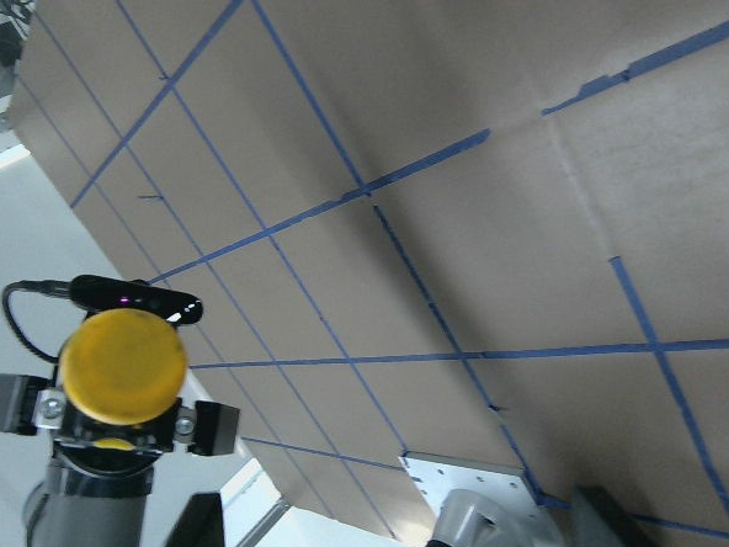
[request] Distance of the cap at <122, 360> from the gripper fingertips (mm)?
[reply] Distance is 157 mm.
